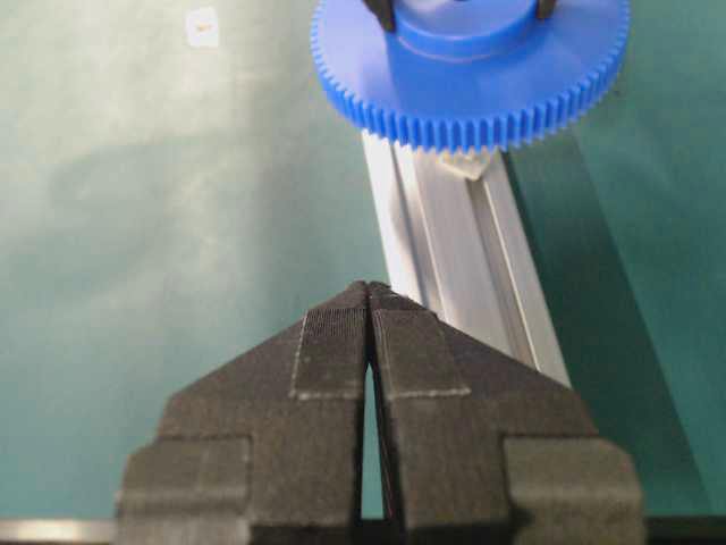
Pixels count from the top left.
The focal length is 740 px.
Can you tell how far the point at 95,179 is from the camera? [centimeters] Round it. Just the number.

37

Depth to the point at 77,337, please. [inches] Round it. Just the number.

13

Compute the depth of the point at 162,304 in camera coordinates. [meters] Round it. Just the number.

0.34

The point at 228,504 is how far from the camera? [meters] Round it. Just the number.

0.08

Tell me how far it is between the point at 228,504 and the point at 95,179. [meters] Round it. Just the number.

0.33

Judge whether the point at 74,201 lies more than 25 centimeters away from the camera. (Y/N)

Y

